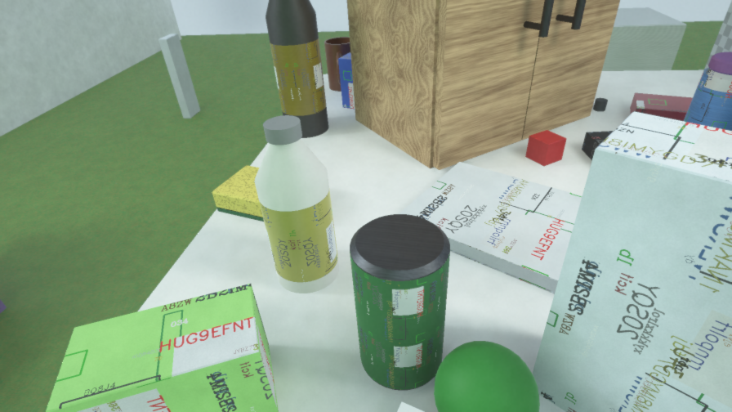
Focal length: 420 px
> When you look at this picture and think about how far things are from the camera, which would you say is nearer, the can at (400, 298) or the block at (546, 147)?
can
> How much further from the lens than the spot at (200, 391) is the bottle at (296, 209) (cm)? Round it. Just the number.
8
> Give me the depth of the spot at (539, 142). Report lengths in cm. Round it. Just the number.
57
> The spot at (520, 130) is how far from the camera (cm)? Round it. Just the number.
63
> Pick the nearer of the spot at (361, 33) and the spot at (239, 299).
spot at (239, 299)
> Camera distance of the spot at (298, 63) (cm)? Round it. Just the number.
63
